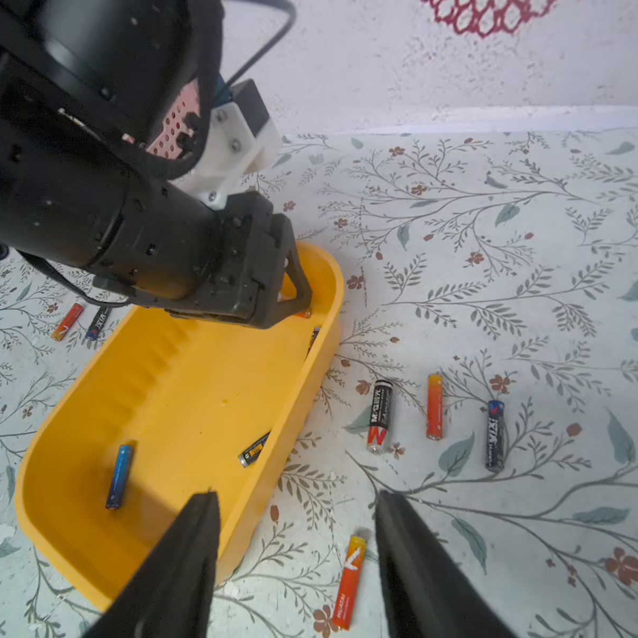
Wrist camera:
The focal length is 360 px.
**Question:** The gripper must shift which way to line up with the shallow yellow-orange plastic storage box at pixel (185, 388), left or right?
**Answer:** left

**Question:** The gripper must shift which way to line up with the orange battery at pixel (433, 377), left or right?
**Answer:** right

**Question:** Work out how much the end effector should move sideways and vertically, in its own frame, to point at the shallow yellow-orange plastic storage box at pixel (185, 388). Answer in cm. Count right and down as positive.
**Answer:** -10.1, 11.1

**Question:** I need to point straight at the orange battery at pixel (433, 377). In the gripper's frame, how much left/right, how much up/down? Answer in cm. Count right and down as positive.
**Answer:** 9.9, 7.0

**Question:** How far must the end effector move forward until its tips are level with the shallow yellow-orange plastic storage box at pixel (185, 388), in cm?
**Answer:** 19.3

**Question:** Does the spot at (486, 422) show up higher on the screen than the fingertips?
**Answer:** yes

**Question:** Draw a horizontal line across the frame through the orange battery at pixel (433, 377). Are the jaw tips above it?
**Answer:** no

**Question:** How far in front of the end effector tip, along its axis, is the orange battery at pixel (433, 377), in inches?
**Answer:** 6.0

